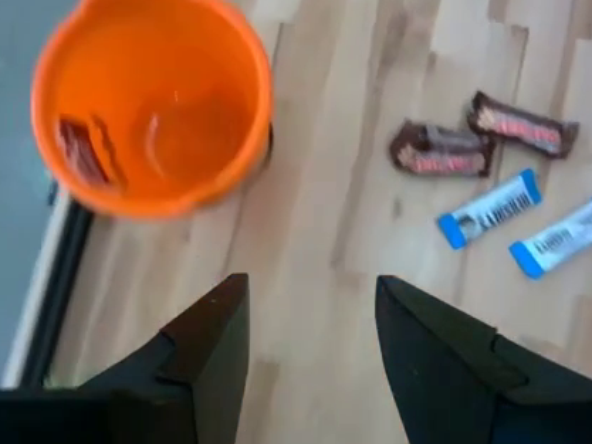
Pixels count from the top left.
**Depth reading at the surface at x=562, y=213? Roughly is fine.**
Roughly 43 cm.

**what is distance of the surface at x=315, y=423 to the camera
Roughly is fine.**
Roughly 42 cm.

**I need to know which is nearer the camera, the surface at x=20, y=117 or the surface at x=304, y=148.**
That would be the surface at x=304, y=148.

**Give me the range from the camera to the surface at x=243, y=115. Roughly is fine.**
Its depth is about 41 cm.

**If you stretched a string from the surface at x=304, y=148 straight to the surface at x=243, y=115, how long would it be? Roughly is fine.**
The distance is about 7 cm.

